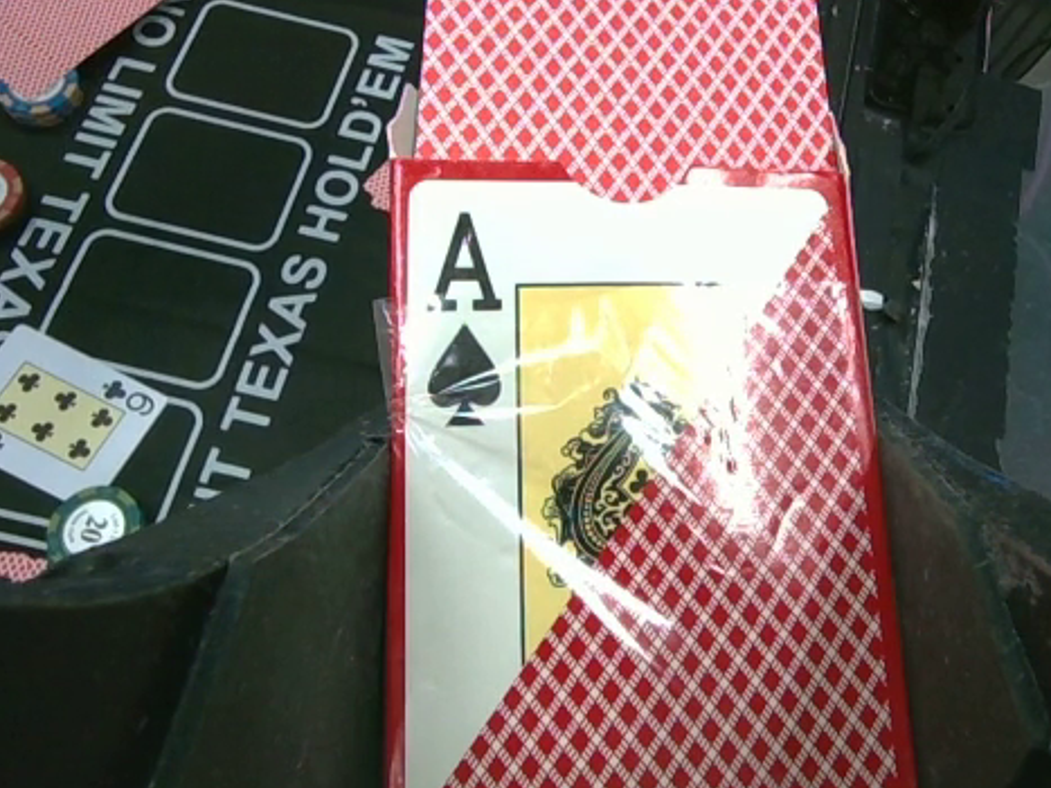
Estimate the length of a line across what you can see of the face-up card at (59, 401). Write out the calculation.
Real size: about 6.2 cm
Edges: (21, 478), (82, 357)
Size in pixels = sqrt((82 - 21)^2 + (478 - 357)^2) = 136 px
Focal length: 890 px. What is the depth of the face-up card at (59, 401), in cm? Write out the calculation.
Depth = focal length * real size / size in pixels = 890 * 6.2 / 136 = 40.6 cm
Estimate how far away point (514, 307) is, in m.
0.12
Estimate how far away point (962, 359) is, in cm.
50.4
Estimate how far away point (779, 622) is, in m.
0.11
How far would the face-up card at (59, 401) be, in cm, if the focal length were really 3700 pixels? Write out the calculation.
Depth = focal length * real size / size in pixels = 3700 * 6.2 / 136 = 168.7 cm
